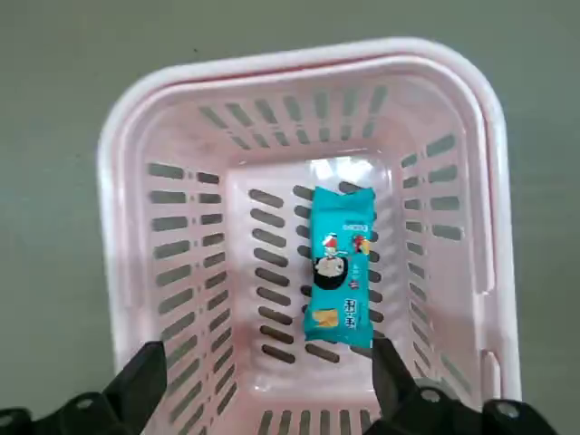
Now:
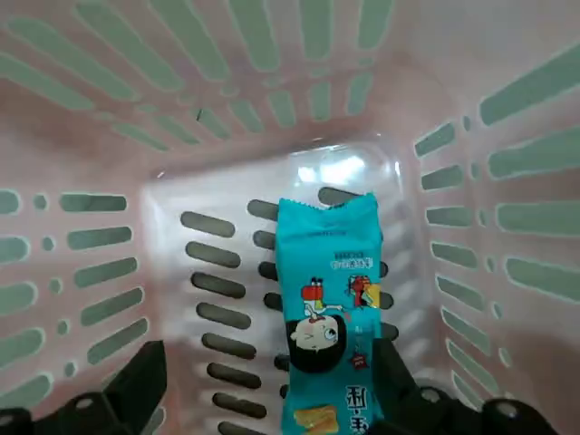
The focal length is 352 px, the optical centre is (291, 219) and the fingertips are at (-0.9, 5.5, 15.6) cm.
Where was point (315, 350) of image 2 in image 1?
[328, 277]
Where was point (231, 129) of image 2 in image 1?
[291, 141]
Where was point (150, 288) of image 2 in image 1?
[228, 234]
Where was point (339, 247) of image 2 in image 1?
[348, 217]
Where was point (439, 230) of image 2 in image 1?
[408, 212]
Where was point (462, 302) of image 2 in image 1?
[415, 253]
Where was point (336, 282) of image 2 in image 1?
[345, 237]
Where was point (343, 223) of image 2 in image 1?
[352, 204]
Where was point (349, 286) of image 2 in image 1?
[352, 241]
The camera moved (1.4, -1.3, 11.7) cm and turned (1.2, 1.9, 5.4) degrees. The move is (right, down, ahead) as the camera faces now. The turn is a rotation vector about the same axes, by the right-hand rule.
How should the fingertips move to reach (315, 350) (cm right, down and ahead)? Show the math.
Match in image 1: (328, 277)
Lens distortion: small
Corrected for the turn = (328, 277) rotated by (-1.2, -1.9, -5.4) degrees = (322, 281)
Disparity in y = 281 − 350 = -69 px
Pixels from centre = 281 − 219 = 62 px
Depth = (focal length × move down − pixels from centre × move ahead) / disparity = (352 × (-1.3) − 62 × 11.7) / (-69) = (-457.6 − 725.4) / (-69) = -1183 / (-69) = 17.1 cm
Right of the camera = (x − centre x) × depth / focal length = (315 − 291) × 17.1 / 352 = 1.2 cm
Down from the camera = (y − centre y) × depth / focal length = (350 − 219) × 17.1 / 352 = 6.4 cm
From the fingertips = (right, down, depth) − fingertips = (1.2, 6.4, 17.1) − (-0.9, 5.5, 15.6) = (2.1, 0.9, 1.5) cm
Would the fingertips close on that exact spot? maybe
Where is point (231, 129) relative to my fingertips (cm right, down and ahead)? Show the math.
Match in image 1: (291, 141)
Lens distortion: small
Corrected for the turn = (291, 141) rotated by (-1.2, -1.9, -5.4) degrees = (272, 150)
Disparity in x = 272 − 231 = 41 px
Pixels from centre = 272 − 291 = -19 px
Depth = (focal length × move right − pixels from centre × move ahead) / disparity = (352 × 1.4 − (-19) × 11.7) / 41 = (492.8 − (-222.3)) / 41 = 715.1 / 41 = 17.4 cm
Right of the camera = (x − centre x) × depth / focal length = (231 − 291) × 17.4 / 352 = -3.0 cm
Down from the camera = (y − centre y) × depth / focal length = (129 − 219) × 17.4 / 352 = -4.4 cm
From the fingertips = (right, down, depth) − fingertips = (-3.0, -4.4, 17.4) − (-0.9, 5.5, 15.6) = (-2.1, -9.9, 1.8) cm
Would the fingertips close on that exact spot? no
